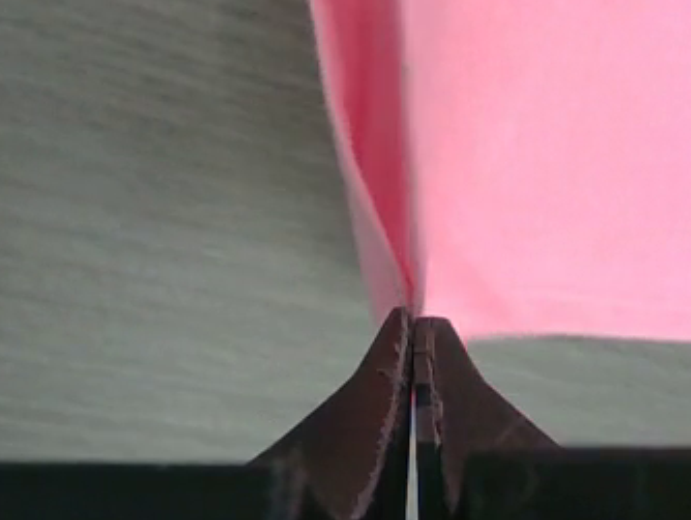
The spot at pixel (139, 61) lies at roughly 17.7 cm from the camera.
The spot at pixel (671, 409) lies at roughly 25.0 cm from the camera.
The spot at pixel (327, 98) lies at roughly 18.5 cm from the camera.
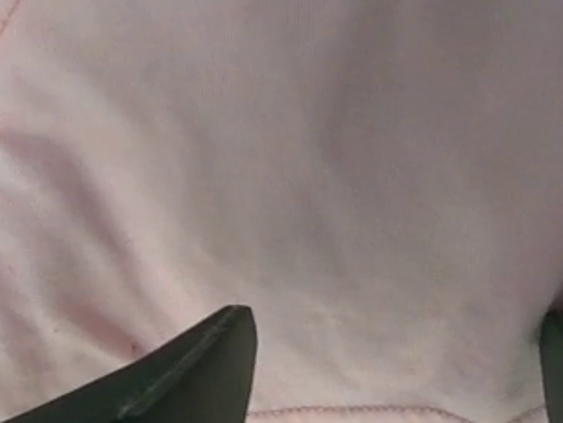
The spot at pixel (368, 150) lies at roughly 13.3 cm from the camera.
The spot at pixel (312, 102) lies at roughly 13.2 cm from the camera.
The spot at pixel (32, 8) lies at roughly 14.5 cm from the camera.
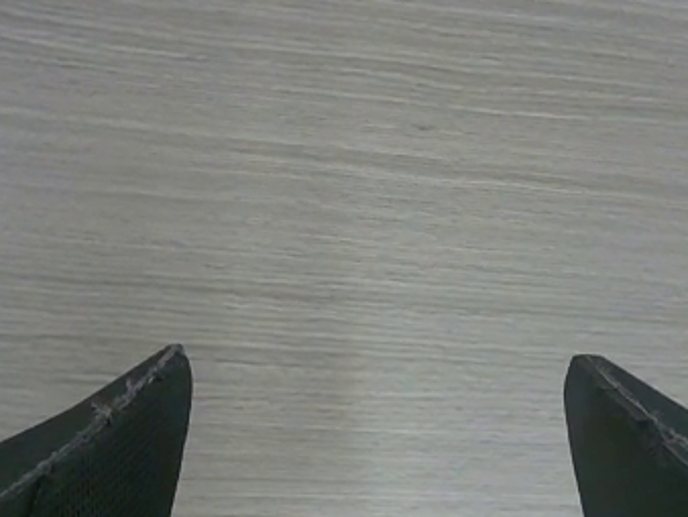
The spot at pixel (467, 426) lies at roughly 35.6 cm from the camera.
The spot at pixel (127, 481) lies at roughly 11.4 cm from the camera.
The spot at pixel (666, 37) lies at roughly 39.6 cm from the camera.
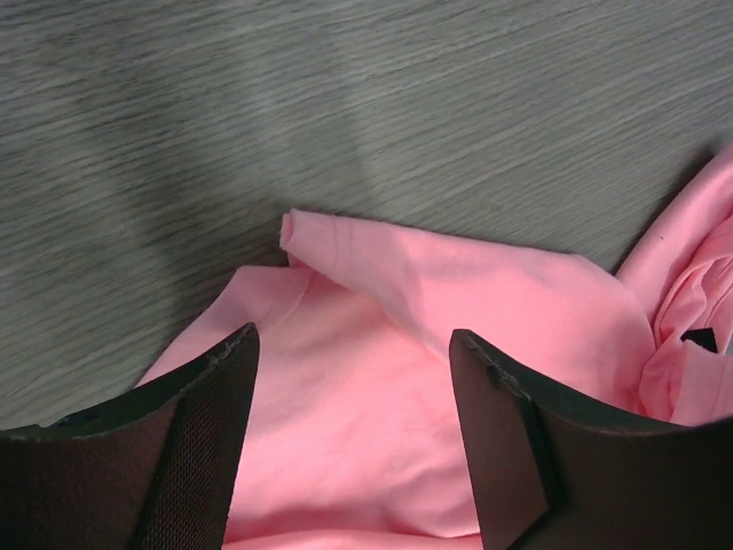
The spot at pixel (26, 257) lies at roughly 12.8 cm from the camera.
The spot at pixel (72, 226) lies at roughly 13.0 cm from the camera.
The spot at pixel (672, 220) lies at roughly 24.0 cm from the camera.
